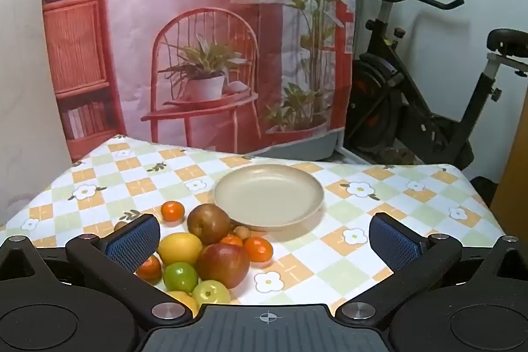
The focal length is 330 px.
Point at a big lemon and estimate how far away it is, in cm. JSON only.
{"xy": [179, 247], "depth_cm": 41.8}
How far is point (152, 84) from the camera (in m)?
1.055
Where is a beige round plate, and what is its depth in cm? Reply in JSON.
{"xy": [263, 196], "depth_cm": 60.2}
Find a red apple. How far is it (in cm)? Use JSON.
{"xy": [220, 262], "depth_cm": 38.8}
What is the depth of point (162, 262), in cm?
42.3
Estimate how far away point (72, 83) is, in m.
0.895
